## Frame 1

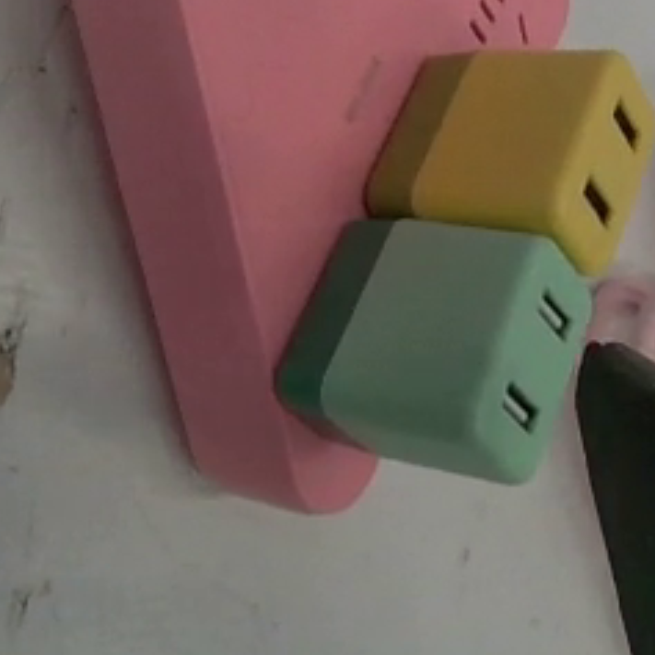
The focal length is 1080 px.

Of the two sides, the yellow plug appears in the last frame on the right.
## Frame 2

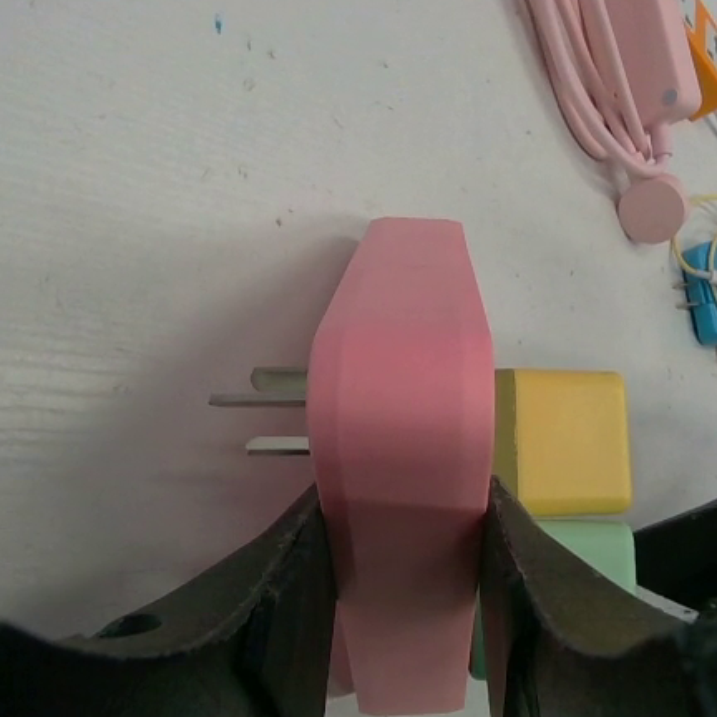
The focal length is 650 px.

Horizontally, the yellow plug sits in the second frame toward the right.
